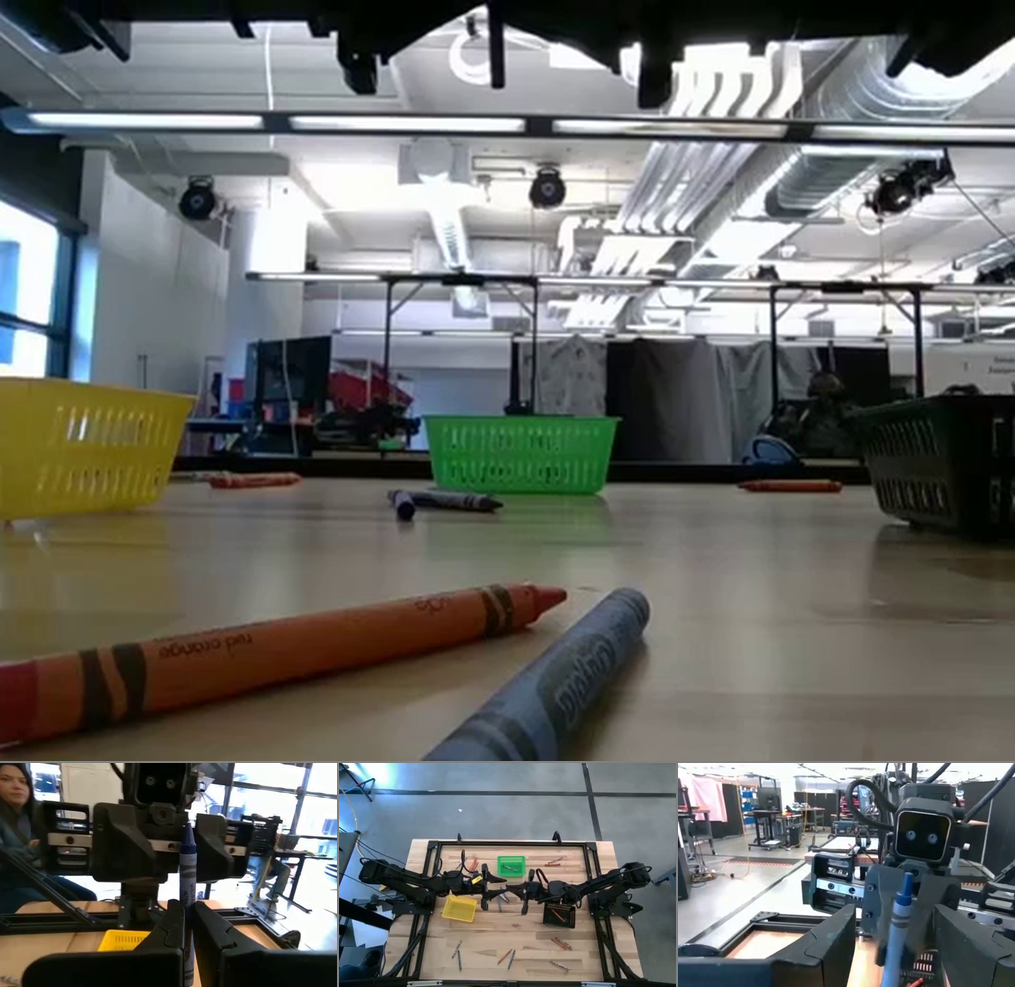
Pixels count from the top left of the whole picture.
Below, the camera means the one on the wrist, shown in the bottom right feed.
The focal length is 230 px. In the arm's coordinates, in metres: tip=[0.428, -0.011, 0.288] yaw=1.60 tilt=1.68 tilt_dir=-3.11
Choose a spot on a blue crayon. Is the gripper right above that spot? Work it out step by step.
Blue crayon: at (897, 927)
Going straight down, the gripper lands at: (896, 952)
Offset right in the picture ≈ 0.001 m
Offset up in the picture ≈ 0.011 m
Picture right, in the arm's axes = (cos(yaw), sin(yaw)) = (cos(1.60), sin(1.60)) = (-0.029, 1.000)
Picture up, in the arm's axes = (-sin(yaw), cos(yaw)) = (-1.000, -0.029)
Move = offset right * picture right + offset up * picture up = 0.001 * (-0.029, 1.000) + 0.011 * (-1.000, -0.029) = (-0.011, 0.001) m
Goal = tip + move = (0.428, -0.011) + (-0.011, 0.001) = (0.417, -0.010) m
Length of the move = sqrt((-0.011)^2 + 0.001^2) = 0.011 m
Lined up (within 0.02 m)? 0.011 < 0.02, so yes
